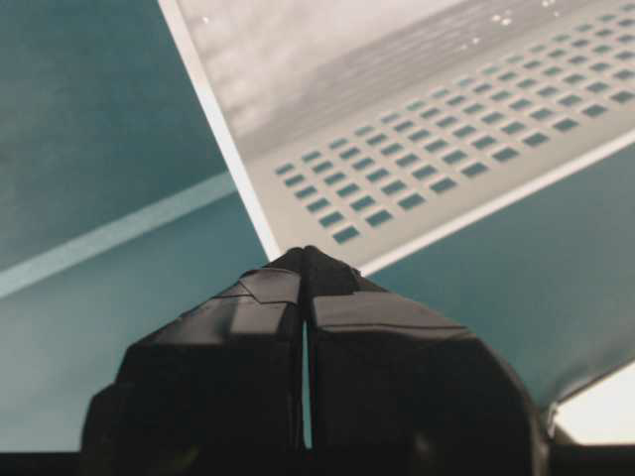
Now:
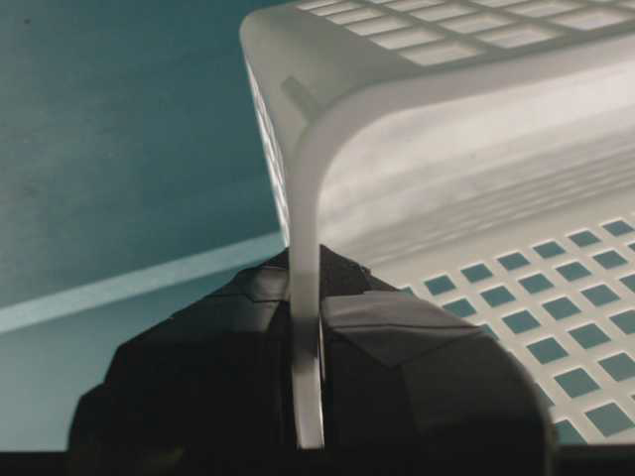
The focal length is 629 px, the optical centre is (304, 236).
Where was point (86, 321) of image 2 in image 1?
[32, 314]
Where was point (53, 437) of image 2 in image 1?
[26, 440]
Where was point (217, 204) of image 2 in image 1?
[129, 174]
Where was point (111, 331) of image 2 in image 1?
[58, 319]
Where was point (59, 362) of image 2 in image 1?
[15, 361]
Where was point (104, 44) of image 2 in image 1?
out of view
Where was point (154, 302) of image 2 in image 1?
[92, 282]
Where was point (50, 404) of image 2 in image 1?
[15, 405]
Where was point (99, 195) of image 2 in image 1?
[17, 186]
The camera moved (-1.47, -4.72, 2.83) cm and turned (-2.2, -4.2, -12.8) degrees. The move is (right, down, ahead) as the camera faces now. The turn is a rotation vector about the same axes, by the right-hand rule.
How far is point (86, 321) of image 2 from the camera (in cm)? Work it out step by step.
Match in image 1: (32, 314)
Lens distortion: small
Without the rotation = (32, 314) rotated by (2.2, 4.2, 12.8) degrees = (78, 233)
Shift in y = 233 - 321 = -88 px
Pixels from centre = 233 - 236 = -3 px
Depth = (focal length × move down - pixels from centre × move ahead) / shift = (629 × (-4.72) - (-3) × 2.83) / (-88) = (-2968.88 - (-8.49)) / (-88) = -2960.39 / (-88) = 33.6 cm
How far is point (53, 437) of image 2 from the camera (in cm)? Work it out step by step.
Match in image 1: (26, 440)
Lens distortion: small
Without the rotation = (26, 440) rotated by (2.2, 4.2, 12.8) degrees = (48, 349)
Shift in y = 349 - 437 = -88 px
Pixels from centre = 349 - 236 = 113 px
Depth = (focal length × move down - pixels from centre × move ahead) / shift = (629 × (-4.72) - 113 × 2.83) / (-88) = (-2968.88 - 319.79) / (-88) = -3288.67 / (-88) = 37.4 cm
